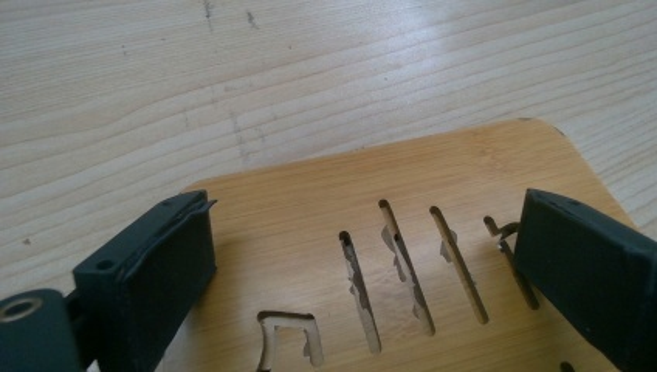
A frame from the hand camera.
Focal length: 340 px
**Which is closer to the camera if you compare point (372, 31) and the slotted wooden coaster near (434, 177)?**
the slotted wooden coaster near (434, 177)

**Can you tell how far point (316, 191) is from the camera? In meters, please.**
about 0.112 m

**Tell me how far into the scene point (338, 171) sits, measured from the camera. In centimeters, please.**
about 11.6 cm

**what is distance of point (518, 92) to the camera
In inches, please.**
about 5.8 in

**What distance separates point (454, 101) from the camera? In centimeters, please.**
about 14.3 cm

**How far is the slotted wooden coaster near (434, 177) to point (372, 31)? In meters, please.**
about 0.092 m

